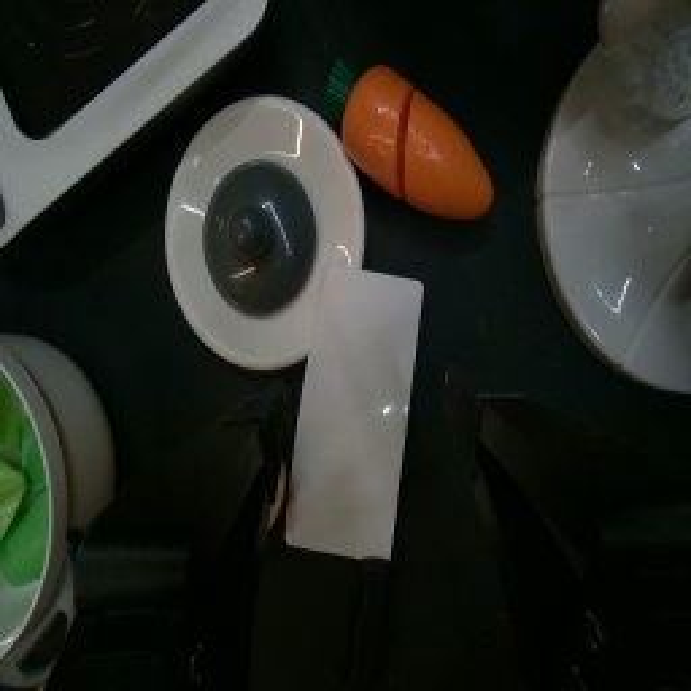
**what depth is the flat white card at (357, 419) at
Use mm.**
210 millimetres

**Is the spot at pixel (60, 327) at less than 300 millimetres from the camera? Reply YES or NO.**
YES

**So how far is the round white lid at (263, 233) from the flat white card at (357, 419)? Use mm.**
82 millimetres

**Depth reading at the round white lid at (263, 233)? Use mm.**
203 millimetres

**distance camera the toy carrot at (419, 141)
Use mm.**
186 millimetres

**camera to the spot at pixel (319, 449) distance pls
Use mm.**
212 millimetres

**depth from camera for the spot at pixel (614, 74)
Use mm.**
189 millimetres

